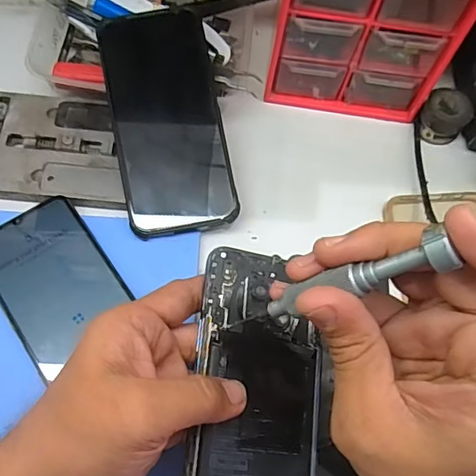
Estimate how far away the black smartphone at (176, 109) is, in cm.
34.8
